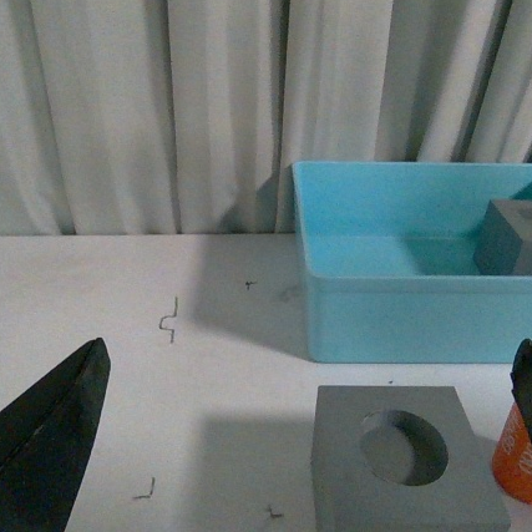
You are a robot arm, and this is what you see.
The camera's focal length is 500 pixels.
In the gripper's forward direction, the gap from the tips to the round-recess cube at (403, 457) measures 11.3 centimeters.
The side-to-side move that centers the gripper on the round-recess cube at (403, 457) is 8.0 centimeters to the right.
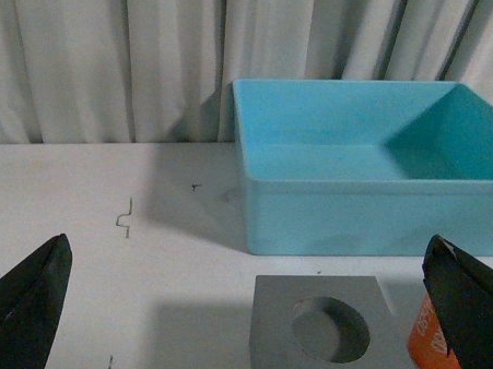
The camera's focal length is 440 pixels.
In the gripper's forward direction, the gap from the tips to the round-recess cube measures 10.3 centimeters.
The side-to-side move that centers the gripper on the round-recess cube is 7.8 centimeters to the right.
